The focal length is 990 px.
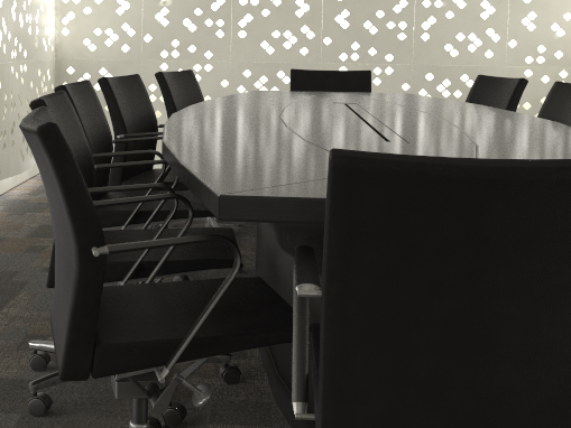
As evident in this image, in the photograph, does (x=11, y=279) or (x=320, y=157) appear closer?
(x=320, y=157)

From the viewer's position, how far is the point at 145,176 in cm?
373

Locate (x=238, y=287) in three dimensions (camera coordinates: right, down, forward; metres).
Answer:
(-0.10, 0.15, 2.06)

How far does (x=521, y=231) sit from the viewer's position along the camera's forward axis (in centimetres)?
133

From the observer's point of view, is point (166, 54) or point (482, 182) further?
point (166, 54)

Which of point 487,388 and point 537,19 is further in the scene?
point 537,19

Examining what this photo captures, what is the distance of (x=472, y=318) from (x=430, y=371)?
0.31ft

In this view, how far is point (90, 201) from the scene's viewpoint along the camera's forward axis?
64.9 inches

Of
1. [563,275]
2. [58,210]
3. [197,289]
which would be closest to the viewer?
[563,275]

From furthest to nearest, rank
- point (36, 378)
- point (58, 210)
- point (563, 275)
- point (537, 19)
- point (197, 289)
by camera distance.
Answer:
1. point (537, 19)
2. point (36, 378)
3. point (197, 289)
4. point (58, 210)
5. point (563, 275)

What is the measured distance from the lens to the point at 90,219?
65.1 inches

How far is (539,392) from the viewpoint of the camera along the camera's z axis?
140cm

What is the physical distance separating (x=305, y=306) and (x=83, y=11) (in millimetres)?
5269

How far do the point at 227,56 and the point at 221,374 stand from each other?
4215 millimetres

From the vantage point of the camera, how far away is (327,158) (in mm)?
2071

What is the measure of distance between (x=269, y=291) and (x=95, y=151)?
1318 millimetres

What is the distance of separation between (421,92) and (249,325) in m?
5.15

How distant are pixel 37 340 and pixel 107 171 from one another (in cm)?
67

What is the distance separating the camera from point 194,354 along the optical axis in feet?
5.73

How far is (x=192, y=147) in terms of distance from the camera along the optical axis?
222 centimetres

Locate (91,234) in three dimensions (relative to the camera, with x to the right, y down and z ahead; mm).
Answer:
(-327, 36, 1659)

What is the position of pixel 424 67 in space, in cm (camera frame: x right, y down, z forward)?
(90, -96, 659)

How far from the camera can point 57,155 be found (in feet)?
5.32
